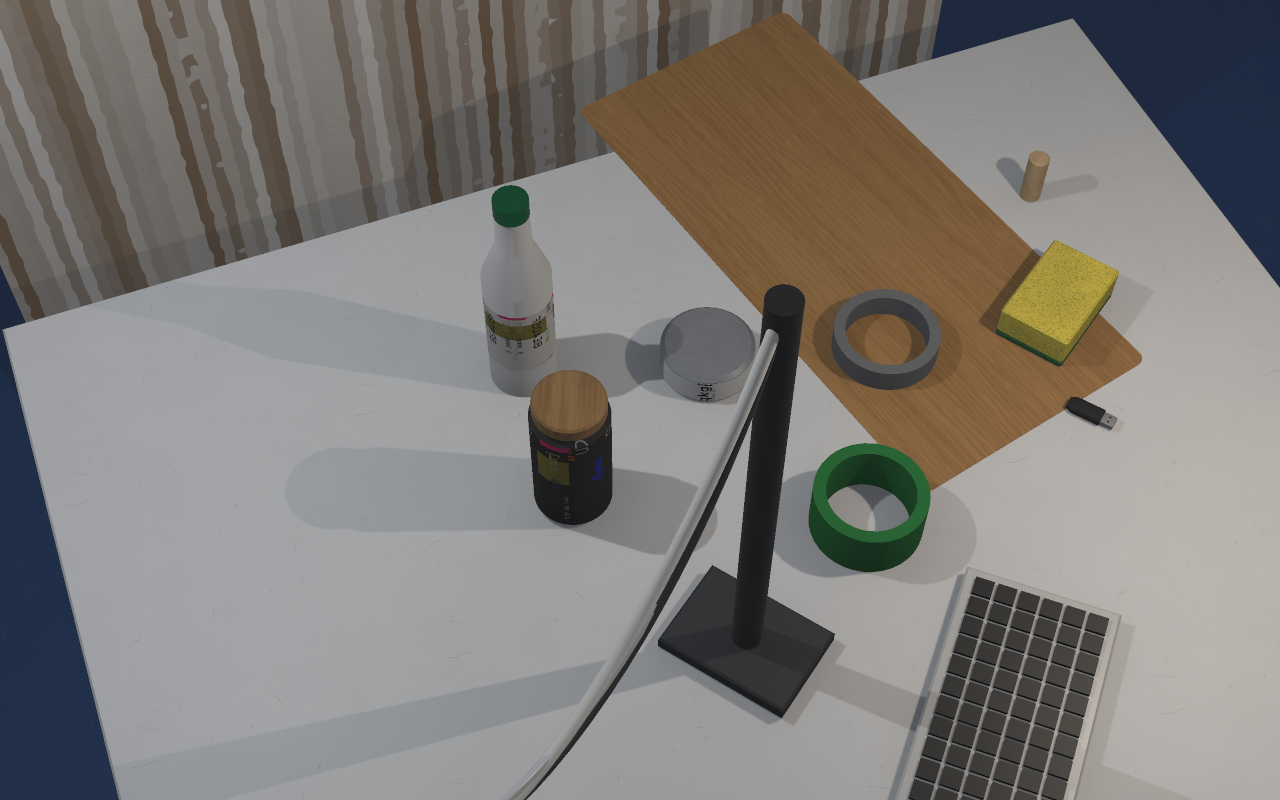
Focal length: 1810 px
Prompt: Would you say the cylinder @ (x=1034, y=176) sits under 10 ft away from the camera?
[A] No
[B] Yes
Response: [B] Yes

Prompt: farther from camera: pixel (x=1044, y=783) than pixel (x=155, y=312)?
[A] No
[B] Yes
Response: [A] No

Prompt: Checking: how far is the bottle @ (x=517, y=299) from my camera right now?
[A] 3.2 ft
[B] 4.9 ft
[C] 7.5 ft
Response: [B] 4.9 ft

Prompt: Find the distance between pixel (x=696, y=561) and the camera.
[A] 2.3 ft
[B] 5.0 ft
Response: [B] 5.0 ft

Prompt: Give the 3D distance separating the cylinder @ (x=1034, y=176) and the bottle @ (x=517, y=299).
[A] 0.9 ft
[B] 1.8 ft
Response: [B] 1.8 ft

